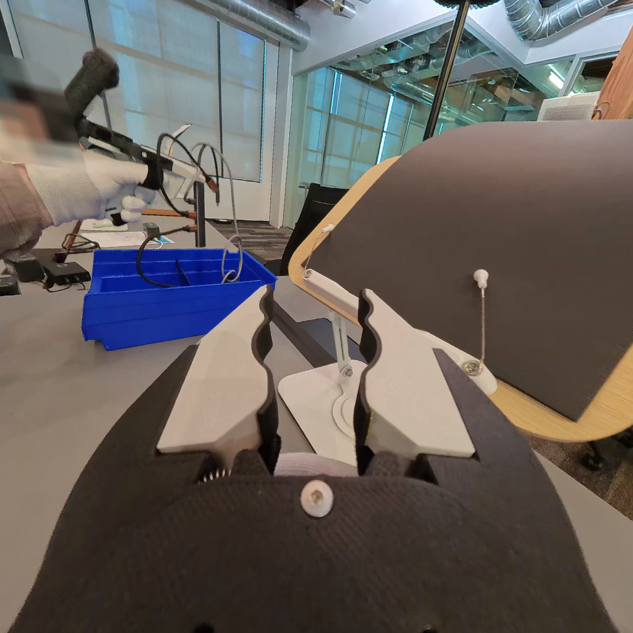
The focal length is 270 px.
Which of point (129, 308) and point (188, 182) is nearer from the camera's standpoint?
point (129, 308)

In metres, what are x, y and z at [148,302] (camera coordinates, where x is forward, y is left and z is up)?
(0.393, 0.248, 0.020)

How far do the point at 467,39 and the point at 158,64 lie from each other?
13.145ft

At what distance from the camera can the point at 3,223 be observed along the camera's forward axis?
1.005 feet

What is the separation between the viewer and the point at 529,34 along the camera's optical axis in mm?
2440

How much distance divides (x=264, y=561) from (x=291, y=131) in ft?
18.963

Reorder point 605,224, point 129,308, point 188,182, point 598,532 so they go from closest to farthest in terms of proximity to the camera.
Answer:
point 605,224 < point 598,532 < point 129,308 < point 188,182

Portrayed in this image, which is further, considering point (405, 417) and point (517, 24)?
point (517, 24)

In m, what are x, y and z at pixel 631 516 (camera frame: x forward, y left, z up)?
(1.060, -1.257, -0.797)

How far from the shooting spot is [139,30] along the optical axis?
136.62 inches

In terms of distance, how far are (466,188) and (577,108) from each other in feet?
4.167

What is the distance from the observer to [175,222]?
1.508 meters

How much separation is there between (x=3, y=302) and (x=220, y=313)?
0.399 metres

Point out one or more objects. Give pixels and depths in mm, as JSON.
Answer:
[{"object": "grey table", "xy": [44, 359], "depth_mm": 373}, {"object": "blue plastic bin", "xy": [170, 301], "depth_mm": 410}]

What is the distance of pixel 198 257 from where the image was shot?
0.598m

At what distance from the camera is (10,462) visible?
0.825 feet

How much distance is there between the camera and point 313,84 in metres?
4.597

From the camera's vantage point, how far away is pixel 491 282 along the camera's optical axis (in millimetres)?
221
